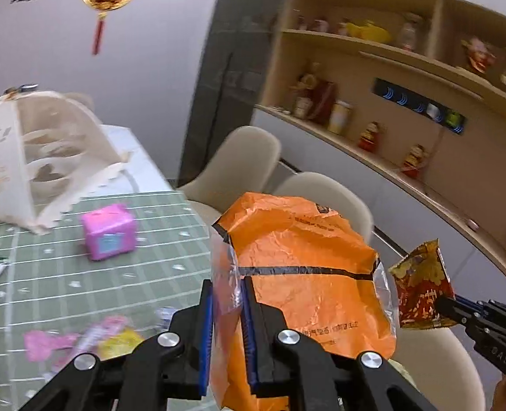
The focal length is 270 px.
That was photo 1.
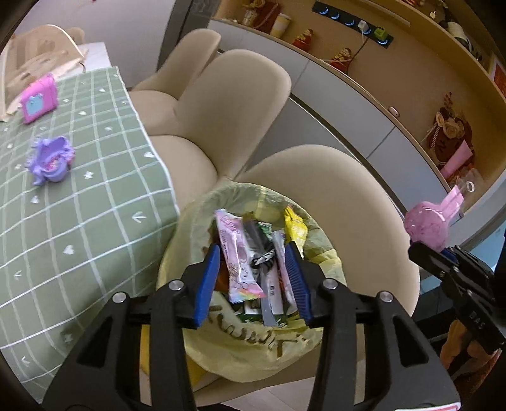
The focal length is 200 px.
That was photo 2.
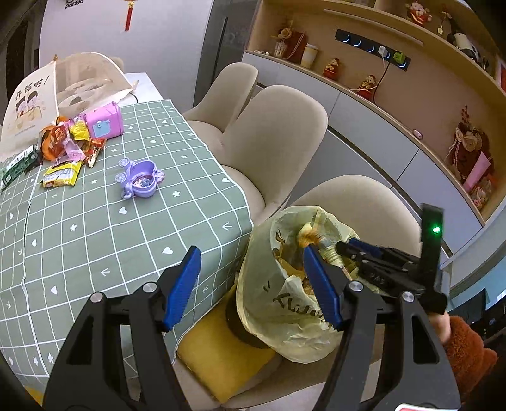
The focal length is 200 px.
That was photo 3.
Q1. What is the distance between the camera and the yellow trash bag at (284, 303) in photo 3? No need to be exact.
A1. Estimated at 0.21 meters.

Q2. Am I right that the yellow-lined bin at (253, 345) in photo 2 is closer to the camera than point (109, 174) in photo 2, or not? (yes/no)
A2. Yes

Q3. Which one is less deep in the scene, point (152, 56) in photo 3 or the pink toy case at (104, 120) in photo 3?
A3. The pink toy case at (104, 120) in photo 3 is in front.

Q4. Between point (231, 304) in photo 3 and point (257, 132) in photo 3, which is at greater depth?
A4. Point (257, 132) in photo 3, I'd say.

